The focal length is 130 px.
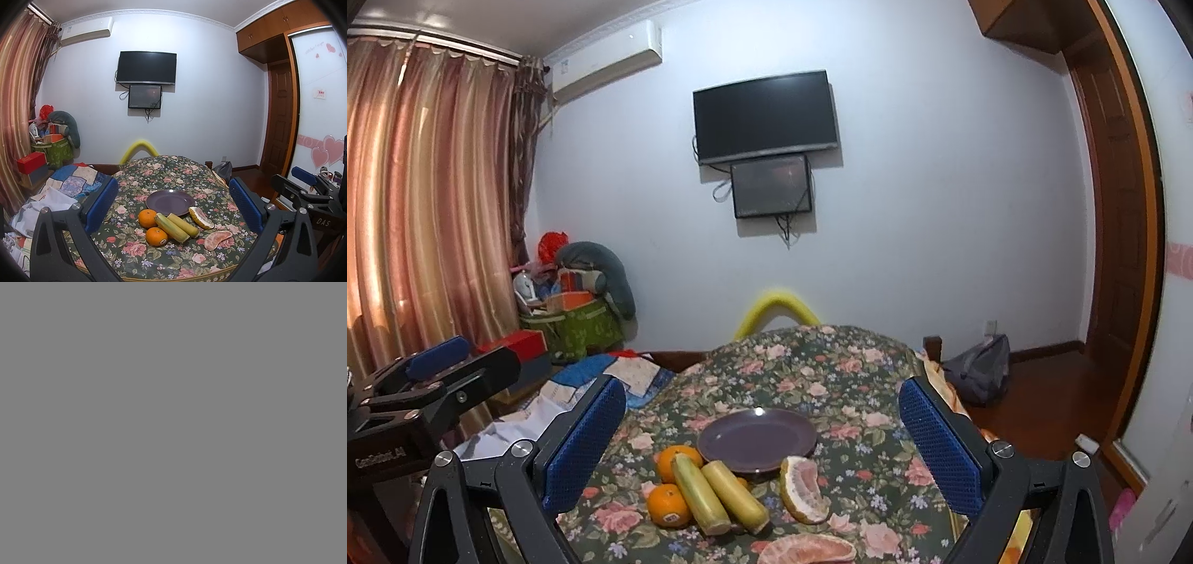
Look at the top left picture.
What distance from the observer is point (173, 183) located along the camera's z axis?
2.240ft

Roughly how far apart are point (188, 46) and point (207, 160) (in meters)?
1.701

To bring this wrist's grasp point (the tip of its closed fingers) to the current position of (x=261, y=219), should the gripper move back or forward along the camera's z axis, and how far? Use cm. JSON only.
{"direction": "back", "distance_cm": 7.0}

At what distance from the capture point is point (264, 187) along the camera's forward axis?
1.567 meters

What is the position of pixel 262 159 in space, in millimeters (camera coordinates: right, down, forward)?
(1668, 375, 2077)

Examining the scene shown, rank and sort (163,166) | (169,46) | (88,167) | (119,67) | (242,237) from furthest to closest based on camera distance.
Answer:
(169,46)
(119,67)
(88,167)
(163,166)
(242,237)

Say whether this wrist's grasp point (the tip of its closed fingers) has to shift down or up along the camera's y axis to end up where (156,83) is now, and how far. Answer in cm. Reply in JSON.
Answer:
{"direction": "up", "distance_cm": 72.2}

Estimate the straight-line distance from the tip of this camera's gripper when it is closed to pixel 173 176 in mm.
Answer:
649

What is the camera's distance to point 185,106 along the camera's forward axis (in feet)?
5.615

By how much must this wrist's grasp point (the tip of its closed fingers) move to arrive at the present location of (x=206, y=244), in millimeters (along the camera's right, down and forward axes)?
(89, 254, 146)

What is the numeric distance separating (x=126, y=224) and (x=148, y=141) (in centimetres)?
139.7

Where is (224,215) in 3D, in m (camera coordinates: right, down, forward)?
(0.196, 0.290, 0.429)

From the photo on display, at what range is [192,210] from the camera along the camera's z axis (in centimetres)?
42.4

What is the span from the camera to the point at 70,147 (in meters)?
1.389

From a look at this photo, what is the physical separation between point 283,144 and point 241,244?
2.070m

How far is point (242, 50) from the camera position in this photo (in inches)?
61.37

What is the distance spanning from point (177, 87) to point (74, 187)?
1.570 meters

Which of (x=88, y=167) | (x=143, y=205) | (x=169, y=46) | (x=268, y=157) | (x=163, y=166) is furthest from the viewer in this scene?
(x=268, y=157)

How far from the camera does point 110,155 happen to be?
162.6 cm

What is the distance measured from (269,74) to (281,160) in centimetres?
152.4

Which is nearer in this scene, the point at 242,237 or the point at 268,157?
the point at 242,237

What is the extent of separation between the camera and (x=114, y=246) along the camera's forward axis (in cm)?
24.7

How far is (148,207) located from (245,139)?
6.883 ft

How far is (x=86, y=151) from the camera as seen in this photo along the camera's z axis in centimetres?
154.2

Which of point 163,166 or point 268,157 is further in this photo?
point 268,157

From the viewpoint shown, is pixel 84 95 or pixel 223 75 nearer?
pixel 84 95

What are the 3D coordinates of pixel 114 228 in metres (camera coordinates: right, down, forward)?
(-0.178, 0.269, 0.309)
